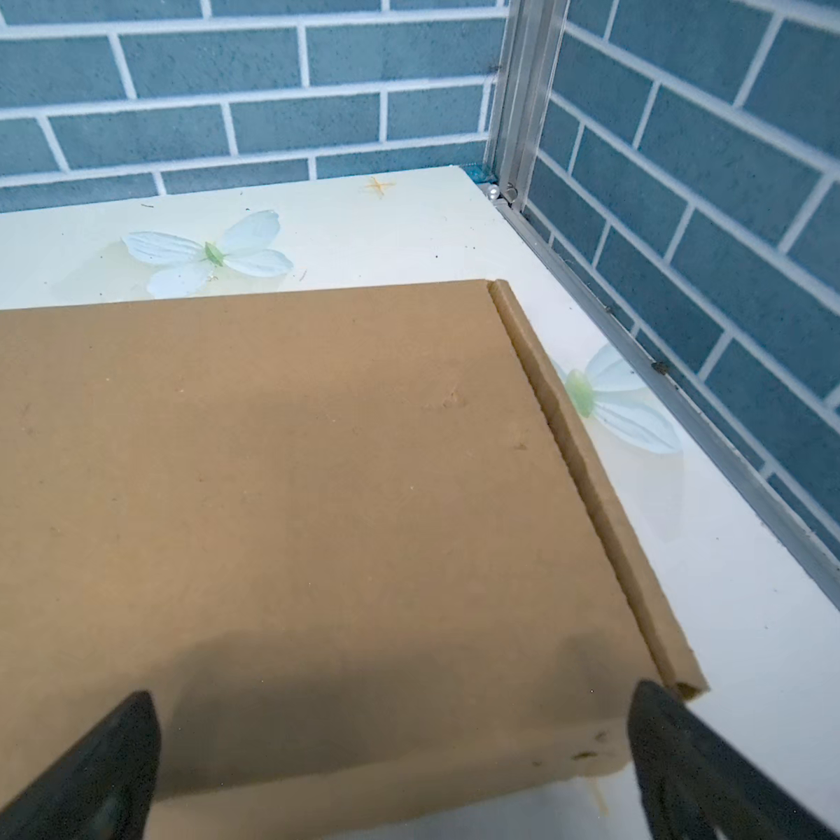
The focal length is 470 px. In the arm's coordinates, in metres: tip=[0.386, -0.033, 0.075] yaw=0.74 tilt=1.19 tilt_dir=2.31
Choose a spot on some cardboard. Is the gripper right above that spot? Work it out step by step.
Cardboard: at (278, 509)
Spot straight below the gripper: (380, 730)
Gap right in the image ≈ -0.029 m
Gap up in the image ≈ 0.052 m
Image right, in the arm's axes = (cos(yaw), sin(yaw)) = (cos(0.74), sin(0.74)) = (0.738, 0.674)
Image up, in the arm's axes = (-sin(yaw), cos(yaw)) = (-0.674, 0.738)
Move = gap right × image right + gap up × image up = -0.029 × (0.738, 0.674) + 0.052 × (-0.674, 0.738) = (-0.056, 0.019) m
Target = tip + move = (0.386, -0.033) + (-0.056, 0.019) = (0.330, -0.014) m
Length of the move = √((-0.056)² + 0.019²) = 0.059 m
Lined up (within 0.02 m)? 0.059 ≥ 0.02, so no
